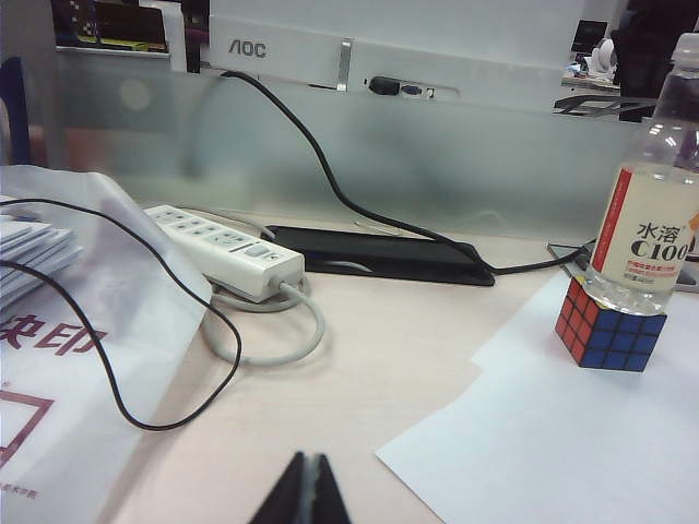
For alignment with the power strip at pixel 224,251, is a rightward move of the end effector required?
No

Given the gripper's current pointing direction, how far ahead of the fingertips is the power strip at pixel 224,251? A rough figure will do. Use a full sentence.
Only counting the approach direction, the power strip at pixel 224,251 is forward of the fingertip plane by 33 cm.

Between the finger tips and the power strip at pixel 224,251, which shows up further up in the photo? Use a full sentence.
In the photo, the power strip at pixel 224,251 appears further up.

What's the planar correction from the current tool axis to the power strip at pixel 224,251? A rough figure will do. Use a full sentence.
To line the gripper up with the power strip at pixel 224,251 in its own frame, it should move 11 cm left and 13 cm down.

